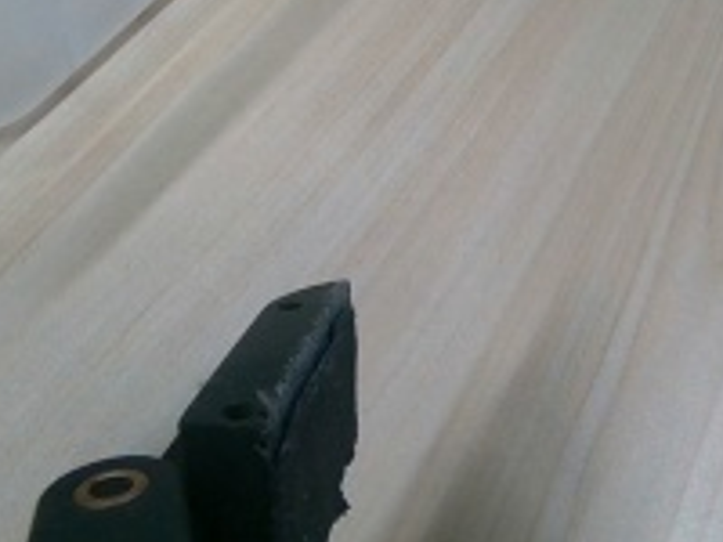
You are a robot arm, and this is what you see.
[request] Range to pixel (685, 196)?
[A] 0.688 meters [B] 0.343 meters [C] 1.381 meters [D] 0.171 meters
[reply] D
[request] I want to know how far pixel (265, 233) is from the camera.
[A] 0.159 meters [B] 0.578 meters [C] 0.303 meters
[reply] A
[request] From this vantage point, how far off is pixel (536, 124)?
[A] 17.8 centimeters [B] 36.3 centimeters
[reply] A
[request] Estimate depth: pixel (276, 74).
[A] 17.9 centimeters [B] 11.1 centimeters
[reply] A
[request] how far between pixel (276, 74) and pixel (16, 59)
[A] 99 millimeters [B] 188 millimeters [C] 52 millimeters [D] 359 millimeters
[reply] C
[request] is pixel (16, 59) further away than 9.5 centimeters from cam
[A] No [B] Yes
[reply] B
